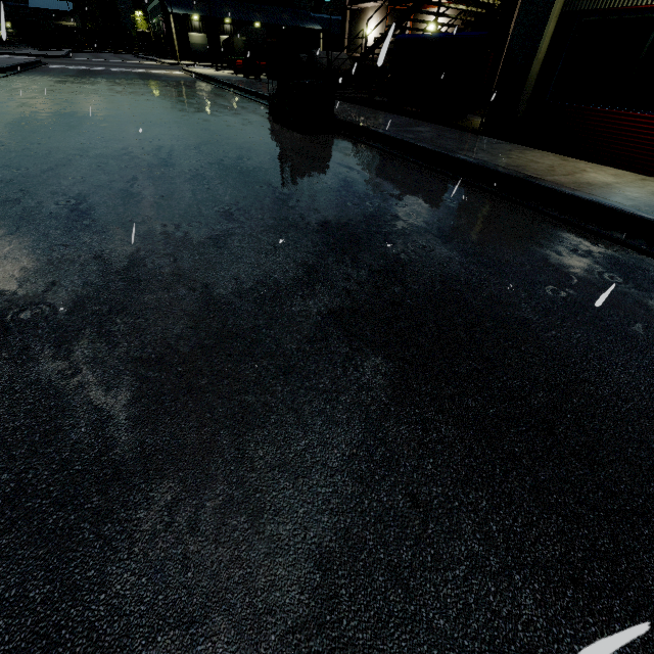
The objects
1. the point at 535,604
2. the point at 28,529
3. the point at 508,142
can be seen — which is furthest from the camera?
the point at 508,142

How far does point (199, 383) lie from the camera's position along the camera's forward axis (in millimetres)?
2031

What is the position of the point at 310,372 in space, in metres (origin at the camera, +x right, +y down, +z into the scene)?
(-0.11, 0.30, 2.16)

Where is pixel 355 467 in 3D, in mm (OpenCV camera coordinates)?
(143, 717, 1669)

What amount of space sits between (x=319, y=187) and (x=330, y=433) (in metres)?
4.52

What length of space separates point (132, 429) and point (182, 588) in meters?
0.84

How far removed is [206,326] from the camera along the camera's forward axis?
2.46 m

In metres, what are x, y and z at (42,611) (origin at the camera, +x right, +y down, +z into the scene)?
(-1.03, 1.03, 1.18)

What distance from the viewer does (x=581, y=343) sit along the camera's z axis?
2559mm

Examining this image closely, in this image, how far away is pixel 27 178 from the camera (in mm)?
4836

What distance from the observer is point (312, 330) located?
8.18 feet

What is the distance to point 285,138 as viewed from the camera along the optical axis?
27.5ft

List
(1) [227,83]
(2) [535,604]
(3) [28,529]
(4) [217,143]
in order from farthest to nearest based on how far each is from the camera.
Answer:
(1) [227,83] → (4) [217,143] → (3) [28,529] → (2) [535,604]

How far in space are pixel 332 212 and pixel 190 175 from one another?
8.85 ft

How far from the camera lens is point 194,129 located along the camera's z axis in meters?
8.65

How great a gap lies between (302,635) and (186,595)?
46 cm

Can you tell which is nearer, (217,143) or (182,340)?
(182,340)

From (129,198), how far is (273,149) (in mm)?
3912

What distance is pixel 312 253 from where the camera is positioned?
3.48 meters

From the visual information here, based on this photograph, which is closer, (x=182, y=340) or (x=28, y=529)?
(x=28, y=529)

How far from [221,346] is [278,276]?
104 centimetres

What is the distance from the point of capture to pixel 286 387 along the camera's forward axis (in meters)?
2.04

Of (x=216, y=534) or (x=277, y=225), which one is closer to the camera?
(x=216, y=534)
